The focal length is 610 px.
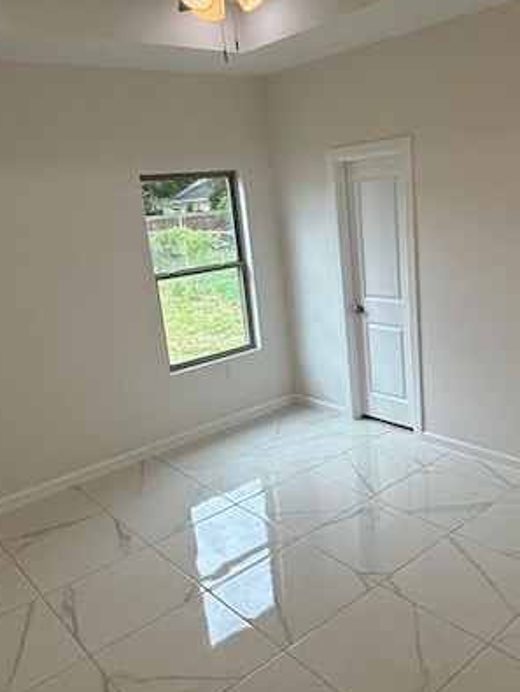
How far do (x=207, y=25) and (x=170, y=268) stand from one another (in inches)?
63.2

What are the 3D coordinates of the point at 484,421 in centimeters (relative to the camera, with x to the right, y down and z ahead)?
(147, 50, 385)

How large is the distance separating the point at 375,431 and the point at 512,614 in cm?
215

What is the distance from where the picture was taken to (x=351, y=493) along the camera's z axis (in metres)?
3.69

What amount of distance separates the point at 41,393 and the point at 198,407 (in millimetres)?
1202

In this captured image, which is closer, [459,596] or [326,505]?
[459,596]

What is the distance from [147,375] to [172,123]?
1773mm

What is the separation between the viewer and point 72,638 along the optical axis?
2703 mm

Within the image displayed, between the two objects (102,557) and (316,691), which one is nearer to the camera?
(316,691)

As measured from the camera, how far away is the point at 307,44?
3.80 meters

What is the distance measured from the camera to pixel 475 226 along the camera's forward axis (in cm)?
361

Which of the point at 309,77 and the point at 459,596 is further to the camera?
the point at 309,77

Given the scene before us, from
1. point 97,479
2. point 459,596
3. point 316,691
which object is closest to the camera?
point 316,691

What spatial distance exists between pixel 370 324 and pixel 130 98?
2.27 m

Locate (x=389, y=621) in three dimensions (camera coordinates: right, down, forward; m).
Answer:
(0.57, 1.19, 2.55)

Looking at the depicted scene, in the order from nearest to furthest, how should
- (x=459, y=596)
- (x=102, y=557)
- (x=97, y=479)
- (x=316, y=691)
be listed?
(x=316, y=691)
(x=459, y=596)
(x=102, y=557)
(x=97, y=479)

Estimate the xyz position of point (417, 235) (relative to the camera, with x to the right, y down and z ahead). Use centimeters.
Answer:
(105, -71, 394)

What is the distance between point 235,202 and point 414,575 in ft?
10.2

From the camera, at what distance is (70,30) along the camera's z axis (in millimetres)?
3346

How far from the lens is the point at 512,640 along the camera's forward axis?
7.73 feet

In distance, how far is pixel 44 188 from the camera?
154 inches

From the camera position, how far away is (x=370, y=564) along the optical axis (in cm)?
296

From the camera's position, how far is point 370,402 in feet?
15.8
